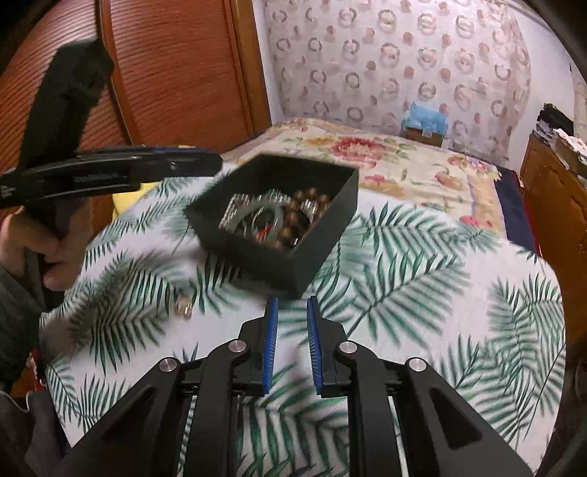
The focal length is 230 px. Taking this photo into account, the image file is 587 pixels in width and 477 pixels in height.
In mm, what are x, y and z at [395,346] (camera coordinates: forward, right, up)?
(143, 76, -73)

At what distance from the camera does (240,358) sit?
72 millimetres

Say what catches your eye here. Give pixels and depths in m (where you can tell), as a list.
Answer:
- small gold ring (183, 306)
- black jewelry box (323, 235): 0.177 m
- palm-leaf cloth (422, 279): 0.177 m

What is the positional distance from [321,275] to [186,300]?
13.1 cm

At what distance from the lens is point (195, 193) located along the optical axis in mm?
334

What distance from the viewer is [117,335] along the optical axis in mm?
172

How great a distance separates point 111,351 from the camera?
0.16 m

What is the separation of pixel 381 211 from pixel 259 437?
247 mm

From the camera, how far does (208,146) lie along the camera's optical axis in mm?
1030

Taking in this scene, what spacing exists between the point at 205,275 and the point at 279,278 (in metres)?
0.09

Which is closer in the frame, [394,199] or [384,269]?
[384,269]

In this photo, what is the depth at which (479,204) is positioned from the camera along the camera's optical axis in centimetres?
64.4

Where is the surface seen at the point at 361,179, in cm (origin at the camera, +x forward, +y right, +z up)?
(77.9, 25.2, 25.0)

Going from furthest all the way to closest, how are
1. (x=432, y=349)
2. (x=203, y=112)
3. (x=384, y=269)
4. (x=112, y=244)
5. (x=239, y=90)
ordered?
1. (x=239, y=90)
2. (x=203, y=112)
3. (x=112, y=244)
4. (x=384, y=269)
5. (x=432, y=349)

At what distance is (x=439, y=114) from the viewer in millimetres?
1288

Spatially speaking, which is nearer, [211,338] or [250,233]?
[211,338]

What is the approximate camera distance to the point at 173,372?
6.0 cm

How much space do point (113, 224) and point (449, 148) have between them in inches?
84.94
